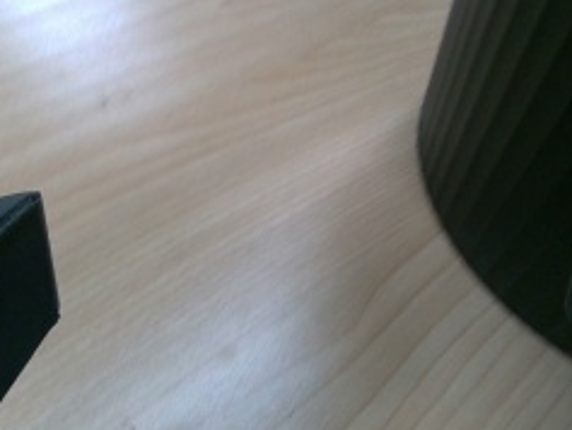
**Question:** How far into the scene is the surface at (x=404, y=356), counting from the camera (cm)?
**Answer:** 16.9 cm

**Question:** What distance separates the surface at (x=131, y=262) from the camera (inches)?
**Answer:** 7.2 in

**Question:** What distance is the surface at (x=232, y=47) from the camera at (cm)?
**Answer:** 24.9 cm

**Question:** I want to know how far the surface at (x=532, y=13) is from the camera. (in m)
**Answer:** 0.132 m

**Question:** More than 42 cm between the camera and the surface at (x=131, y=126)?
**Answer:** nope

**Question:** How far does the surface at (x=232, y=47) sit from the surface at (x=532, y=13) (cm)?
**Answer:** 14.9 cm

